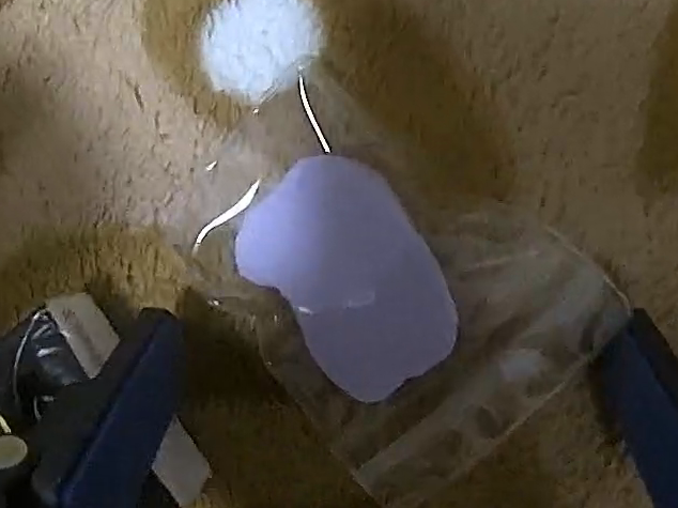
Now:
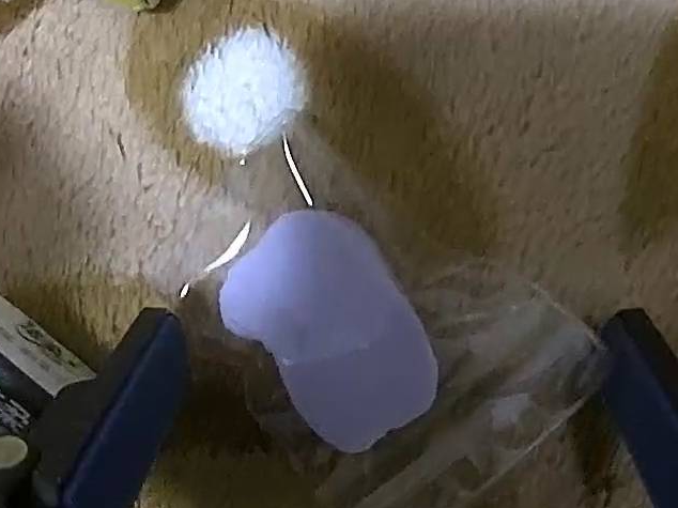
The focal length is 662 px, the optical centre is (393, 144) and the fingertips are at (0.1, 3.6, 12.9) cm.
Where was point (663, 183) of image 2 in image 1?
out of view
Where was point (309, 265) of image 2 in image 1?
[326, 212]
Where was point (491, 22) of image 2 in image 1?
out of view
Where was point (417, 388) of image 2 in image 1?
[436, 336]
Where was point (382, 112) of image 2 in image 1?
[398, 58]
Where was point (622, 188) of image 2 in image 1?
[640, 134]
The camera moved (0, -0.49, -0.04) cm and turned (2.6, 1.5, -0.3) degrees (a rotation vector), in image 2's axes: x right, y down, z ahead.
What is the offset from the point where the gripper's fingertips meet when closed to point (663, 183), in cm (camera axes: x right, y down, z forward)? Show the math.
Same point in image 1: out of view, so can't triangulate
Depth ≈ 12.3 cm
Right of the camera ≈ 5.3 cm
Down from the camera ≈ 0.8 cm
From the fingertips = (right, down, depth) - fingertips = (5.3, 0.8, 12.3) - (0.1, 3.6, 12.9) = (5.2, -2.8, -0.6) cm
Would the fingertips close on that exact spot? no
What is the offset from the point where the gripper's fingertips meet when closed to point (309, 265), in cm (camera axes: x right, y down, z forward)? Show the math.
Same point in image 1: (326, 212)
Lens distortion: too large to triangulate
Depth ≈ 11.2 cm
Right of the camera = (x - centre x) * depth / focal length = (309 - 393) * 11.2 / 662 = -1.4 cm
Down from the camera = (y - centre y) * depth / focal length = (265 - 144) * 11.2 / 662 = 2.0 cm
From the fingertips = (right, down, depth) - fingertips = (-1.4, 2.0, 11.2) - (0.1, 3.6, 12.9) = (-1.5, -1.6, -1.7) cm
Would the fingertips close on that exact spot? no
